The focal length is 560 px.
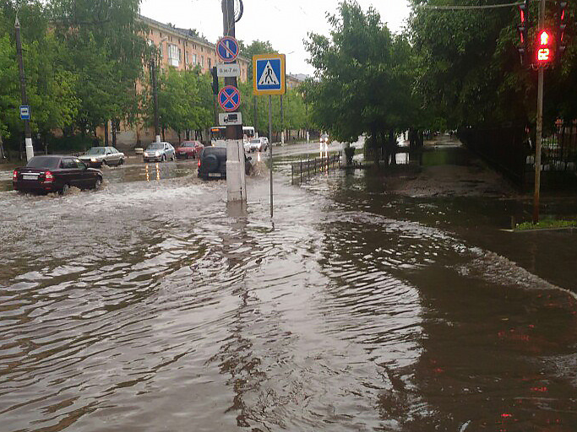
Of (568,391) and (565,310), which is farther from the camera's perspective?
(565,310)

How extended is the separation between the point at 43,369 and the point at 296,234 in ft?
22.8

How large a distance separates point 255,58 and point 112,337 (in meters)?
8.67

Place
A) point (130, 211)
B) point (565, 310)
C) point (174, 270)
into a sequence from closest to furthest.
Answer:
point (565, 310)
point (174, 270)
point (130, 211)

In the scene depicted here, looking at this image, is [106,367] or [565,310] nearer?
[106,367]

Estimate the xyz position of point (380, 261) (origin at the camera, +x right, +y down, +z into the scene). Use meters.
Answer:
(1.46, 0.72, 8.90)

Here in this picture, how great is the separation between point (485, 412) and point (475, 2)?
14910 millimetres

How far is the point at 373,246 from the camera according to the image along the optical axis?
33.0ft

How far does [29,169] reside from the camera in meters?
19.3

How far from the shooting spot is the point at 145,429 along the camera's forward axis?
3.87m

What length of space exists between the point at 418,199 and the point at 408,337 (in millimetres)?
11838

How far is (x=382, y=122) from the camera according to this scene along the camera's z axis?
24.9 meters

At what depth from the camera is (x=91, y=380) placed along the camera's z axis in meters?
4.66

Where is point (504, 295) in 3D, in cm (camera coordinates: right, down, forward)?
(265, 98, 688)

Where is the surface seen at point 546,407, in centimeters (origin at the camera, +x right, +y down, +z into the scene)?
(186, 138, 407)

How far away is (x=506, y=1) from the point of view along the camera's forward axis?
15.8 m

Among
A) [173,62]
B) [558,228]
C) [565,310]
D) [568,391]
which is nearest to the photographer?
[568,391]

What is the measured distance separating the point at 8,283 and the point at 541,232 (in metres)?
9.27

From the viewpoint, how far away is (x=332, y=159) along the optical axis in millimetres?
31814

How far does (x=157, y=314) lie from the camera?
6358mm

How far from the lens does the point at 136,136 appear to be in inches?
2621

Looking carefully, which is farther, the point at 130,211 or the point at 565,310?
the point at 130,211

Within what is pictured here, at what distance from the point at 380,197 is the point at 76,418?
47.8ft
